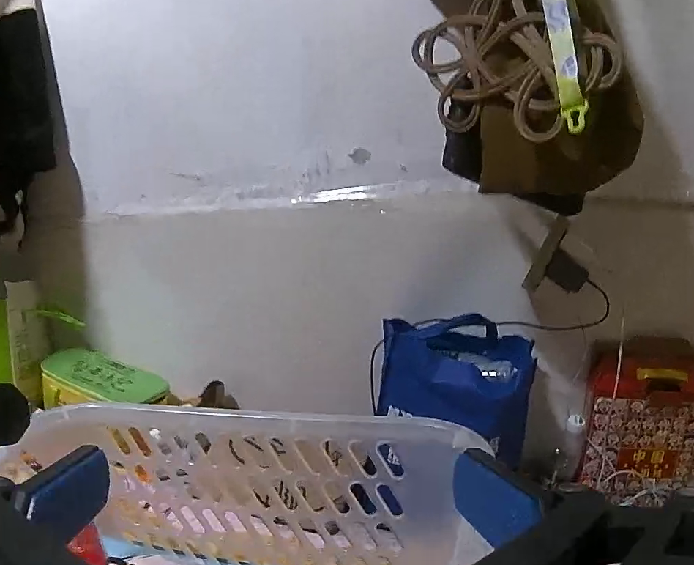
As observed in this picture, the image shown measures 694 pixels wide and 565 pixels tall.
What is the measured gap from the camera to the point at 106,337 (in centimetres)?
113.2

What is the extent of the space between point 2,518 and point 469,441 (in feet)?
0.820

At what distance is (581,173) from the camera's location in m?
0.658

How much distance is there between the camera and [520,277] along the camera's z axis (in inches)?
35.58

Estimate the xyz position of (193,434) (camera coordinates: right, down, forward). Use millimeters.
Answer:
(-95, 95, 321)

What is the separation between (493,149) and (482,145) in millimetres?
16

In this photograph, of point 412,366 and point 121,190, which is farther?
point 121,190

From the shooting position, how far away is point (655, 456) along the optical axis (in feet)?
2.747

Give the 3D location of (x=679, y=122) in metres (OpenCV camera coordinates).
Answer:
(0.575, -0.279, 0.783)

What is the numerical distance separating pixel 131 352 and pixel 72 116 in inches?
21.58

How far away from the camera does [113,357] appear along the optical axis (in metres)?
1.138

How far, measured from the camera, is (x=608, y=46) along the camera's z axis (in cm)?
53.3

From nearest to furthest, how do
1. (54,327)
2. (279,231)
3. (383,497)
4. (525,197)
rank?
(383,497)
(525,197)
(279,231)
(54,327)

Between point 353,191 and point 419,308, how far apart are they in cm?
23.4

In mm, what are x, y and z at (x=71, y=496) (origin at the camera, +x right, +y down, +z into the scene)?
(-55, 43, 94)

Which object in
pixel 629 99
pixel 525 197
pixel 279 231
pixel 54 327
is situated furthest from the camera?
pixel 54 327

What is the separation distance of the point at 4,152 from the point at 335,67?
665 millimetres

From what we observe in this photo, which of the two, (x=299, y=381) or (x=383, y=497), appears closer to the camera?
(x=383, y=497)

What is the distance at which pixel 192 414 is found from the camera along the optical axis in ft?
1.053

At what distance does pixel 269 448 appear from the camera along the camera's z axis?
314 mm

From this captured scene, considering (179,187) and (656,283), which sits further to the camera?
(179,187)

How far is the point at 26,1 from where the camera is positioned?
0.983 metres

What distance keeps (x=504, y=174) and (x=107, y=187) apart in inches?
31.97
